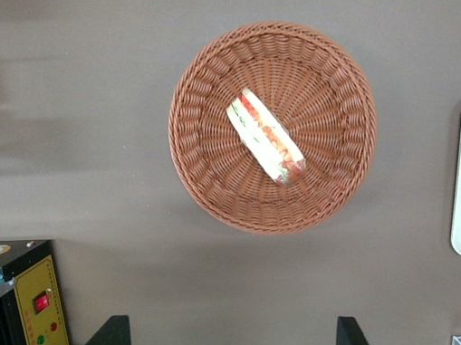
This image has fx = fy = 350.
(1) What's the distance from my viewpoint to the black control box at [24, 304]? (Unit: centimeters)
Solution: 51 centimeters
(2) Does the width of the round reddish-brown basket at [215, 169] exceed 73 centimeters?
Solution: nope
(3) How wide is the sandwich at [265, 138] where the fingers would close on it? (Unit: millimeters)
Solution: 53 millimeters
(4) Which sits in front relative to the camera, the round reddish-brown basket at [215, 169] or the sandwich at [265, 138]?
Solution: the sandwich
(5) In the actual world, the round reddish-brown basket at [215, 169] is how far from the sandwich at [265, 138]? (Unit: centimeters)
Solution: 13 centimeters
